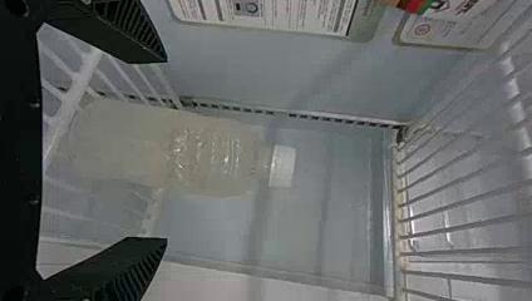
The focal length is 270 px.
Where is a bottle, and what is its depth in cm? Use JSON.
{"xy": [152, 147], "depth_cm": 17.6}
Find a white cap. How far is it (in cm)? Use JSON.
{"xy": [282, 157], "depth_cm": 18.6}
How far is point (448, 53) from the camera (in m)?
0.215
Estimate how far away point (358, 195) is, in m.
0.337
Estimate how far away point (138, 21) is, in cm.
14.9
